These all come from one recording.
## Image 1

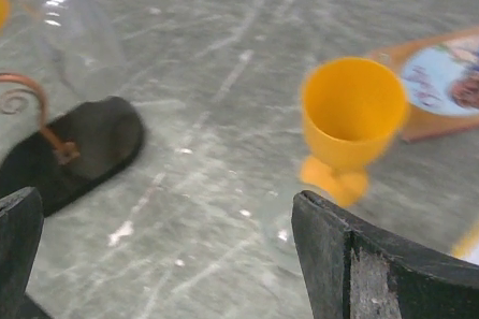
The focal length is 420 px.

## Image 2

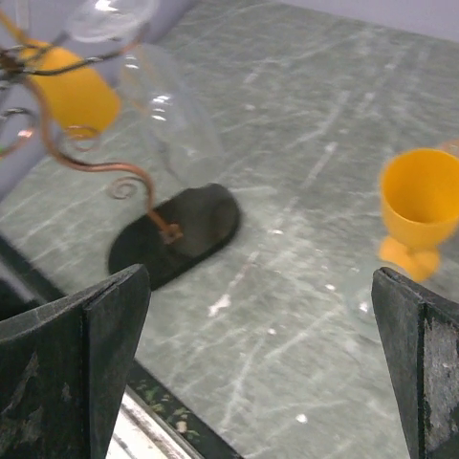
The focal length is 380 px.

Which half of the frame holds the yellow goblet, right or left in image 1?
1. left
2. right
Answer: 2
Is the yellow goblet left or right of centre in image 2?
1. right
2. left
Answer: 1
